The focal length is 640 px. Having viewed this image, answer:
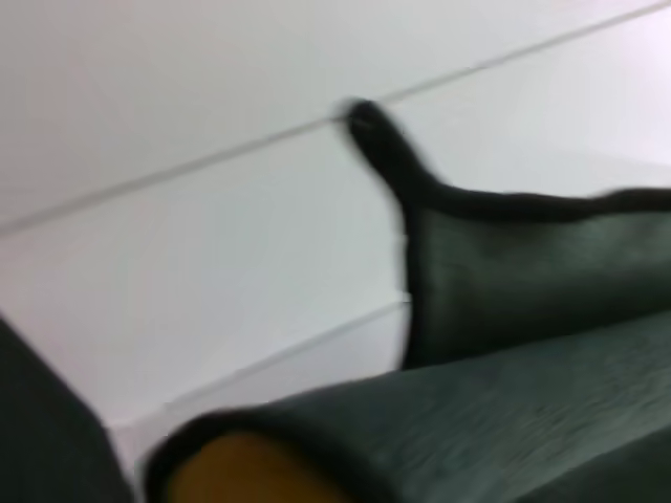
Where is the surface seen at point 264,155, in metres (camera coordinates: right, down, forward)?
(-0.056, -0.086, 0.557)

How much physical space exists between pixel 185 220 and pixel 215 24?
199 mm

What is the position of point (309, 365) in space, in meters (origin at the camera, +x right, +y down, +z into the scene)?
(-0.025, 0.146, 0.838)

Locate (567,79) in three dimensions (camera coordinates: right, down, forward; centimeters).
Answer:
(23.3, -17.1, 62.8)

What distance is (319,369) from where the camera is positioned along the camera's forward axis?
836mm

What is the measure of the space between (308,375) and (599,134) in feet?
1.498

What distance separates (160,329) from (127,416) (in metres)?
0.183

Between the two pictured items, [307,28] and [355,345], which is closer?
[307,28]

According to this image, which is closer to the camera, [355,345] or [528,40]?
[528,40]

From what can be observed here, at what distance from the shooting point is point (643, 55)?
65.0cm

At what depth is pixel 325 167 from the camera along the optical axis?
0.604 meters

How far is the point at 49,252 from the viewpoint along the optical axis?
0.543m

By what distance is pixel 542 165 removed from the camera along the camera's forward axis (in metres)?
0.737

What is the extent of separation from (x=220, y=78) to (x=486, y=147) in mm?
306

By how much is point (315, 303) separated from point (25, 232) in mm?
373

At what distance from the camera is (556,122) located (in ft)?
2.229

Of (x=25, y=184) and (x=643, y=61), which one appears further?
(x=643, y=61)

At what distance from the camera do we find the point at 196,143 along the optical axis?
1.682ft

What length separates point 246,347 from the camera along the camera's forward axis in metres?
0.815

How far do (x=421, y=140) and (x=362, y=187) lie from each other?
83 millimetres

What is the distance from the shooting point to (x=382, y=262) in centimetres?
79.4
